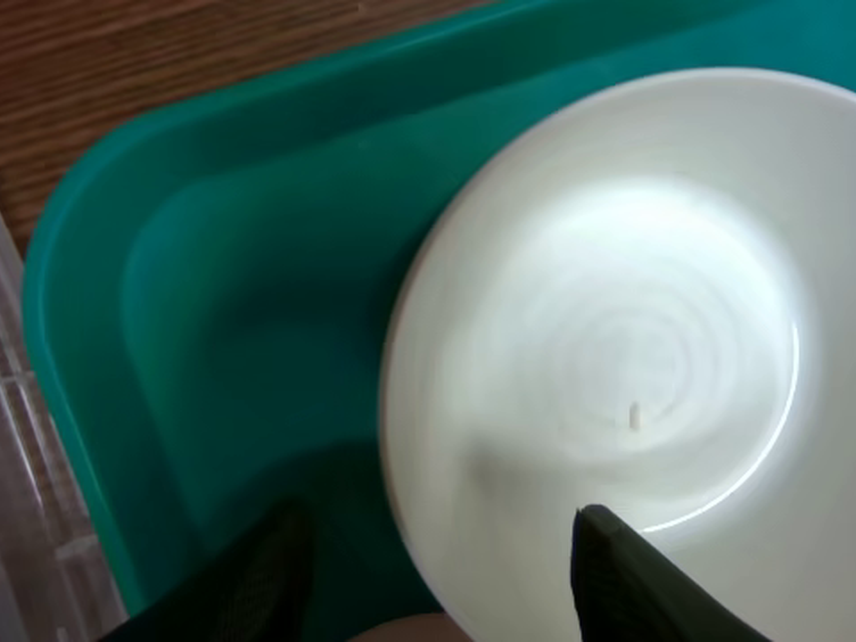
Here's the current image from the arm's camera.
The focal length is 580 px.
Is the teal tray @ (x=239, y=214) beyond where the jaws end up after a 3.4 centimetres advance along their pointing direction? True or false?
True.
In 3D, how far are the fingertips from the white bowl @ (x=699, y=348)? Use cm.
8.7 centimetres.
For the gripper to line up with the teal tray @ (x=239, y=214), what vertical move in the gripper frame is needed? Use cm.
Up by 3.3 centimetres.
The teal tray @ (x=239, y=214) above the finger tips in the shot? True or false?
True.
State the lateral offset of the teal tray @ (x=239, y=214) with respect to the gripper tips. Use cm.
Left by 5.1 centimetres.
